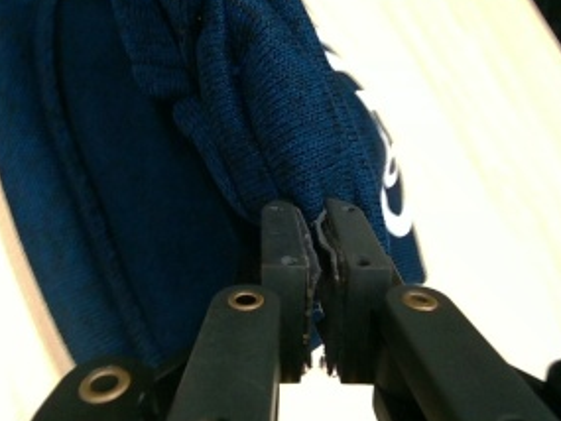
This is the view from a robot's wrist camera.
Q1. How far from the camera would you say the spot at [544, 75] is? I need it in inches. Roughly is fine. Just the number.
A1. 14

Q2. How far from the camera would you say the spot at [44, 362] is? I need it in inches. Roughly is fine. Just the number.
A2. 6

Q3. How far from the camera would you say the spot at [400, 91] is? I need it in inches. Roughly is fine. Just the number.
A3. 11

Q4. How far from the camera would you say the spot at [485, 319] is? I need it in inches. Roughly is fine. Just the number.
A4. 10

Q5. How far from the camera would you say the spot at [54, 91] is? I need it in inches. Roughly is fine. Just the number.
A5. 7

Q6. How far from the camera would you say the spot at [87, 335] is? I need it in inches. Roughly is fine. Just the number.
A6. 6

